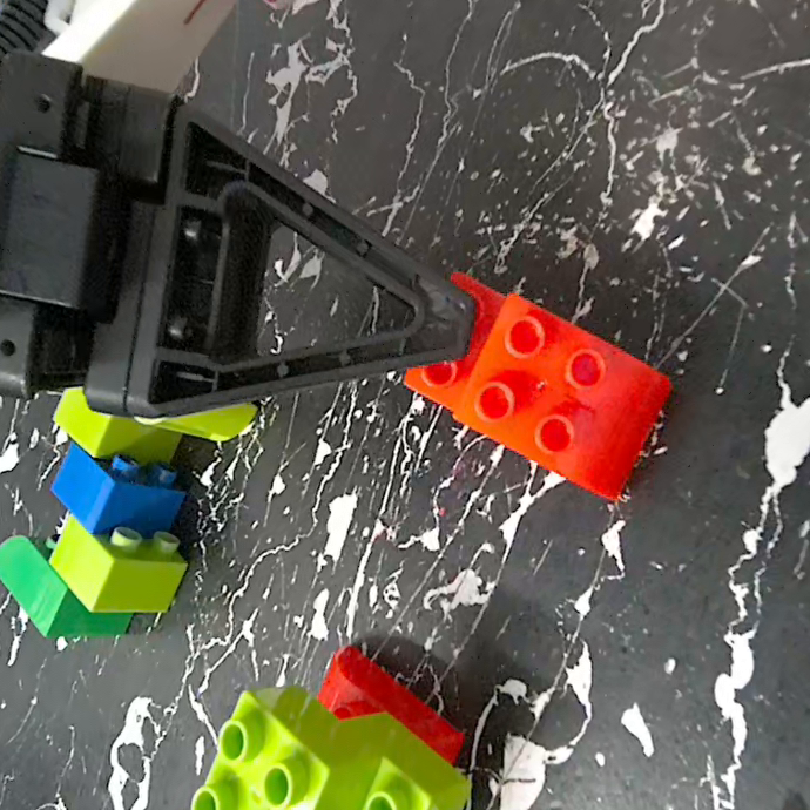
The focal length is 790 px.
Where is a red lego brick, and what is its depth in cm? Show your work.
Position in the image: (561, 396)
Edge pixels: (469, 349), (645, 441)
Apparent size = sqrt((645 - 469)**2 + (441 - 349)**2) = 199 px
Physical size ~ 4.9 cm
Distance = focal length * physical size / apparent size = 790 * 4.9 / 199 = 19.5 cm
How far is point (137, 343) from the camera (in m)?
0.168
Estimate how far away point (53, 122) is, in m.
0.154
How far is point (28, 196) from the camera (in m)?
0.154
